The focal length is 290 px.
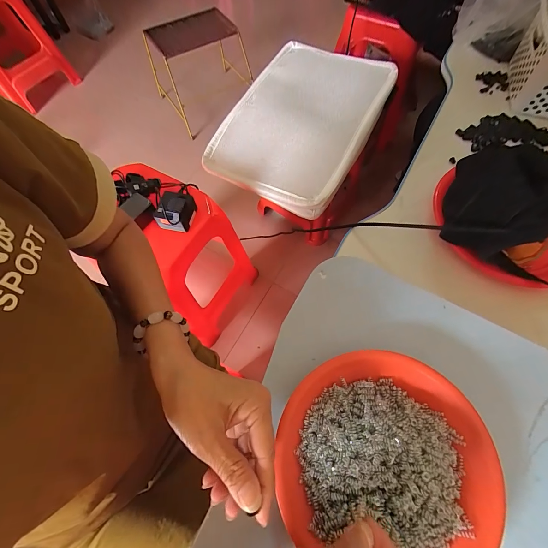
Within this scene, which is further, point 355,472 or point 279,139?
point 279,139

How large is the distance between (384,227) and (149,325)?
345mm

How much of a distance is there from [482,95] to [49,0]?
198.8 centimetres

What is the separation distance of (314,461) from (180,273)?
21.14 inches

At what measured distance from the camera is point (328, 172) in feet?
2.550

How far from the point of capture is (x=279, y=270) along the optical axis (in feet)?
3.517

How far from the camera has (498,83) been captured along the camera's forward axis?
574mm

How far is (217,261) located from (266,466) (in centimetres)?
88.5

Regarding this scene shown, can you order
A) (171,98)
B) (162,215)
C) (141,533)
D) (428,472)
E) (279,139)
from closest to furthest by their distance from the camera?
(428,472) → (141,533) → (162,215) → (279,139) → (171,98)

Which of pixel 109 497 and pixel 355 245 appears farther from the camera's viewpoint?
pixel 355 245

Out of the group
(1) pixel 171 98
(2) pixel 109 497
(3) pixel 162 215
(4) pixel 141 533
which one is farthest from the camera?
(1) pixel 171 98

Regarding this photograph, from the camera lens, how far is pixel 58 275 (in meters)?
0.196

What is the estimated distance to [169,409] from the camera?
0.224 meters

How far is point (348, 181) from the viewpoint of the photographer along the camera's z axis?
1.242 metres

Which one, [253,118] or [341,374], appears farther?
[253,118]

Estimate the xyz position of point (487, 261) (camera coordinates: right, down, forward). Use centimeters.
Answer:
(30.4, -1.7, 40.8)

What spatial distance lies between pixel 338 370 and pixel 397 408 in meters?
0.065

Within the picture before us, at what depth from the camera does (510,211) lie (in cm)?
34.4

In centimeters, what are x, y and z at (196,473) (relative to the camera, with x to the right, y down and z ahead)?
(-10.6, 27.3, 39.1)

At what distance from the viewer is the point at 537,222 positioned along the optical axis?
335mm

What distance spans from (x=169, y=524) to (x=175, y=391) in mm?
269

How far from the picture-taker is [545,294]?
0.393 m

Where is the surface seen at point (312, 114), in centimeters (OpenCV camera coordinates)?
(10.6, -44.0, 78.9)
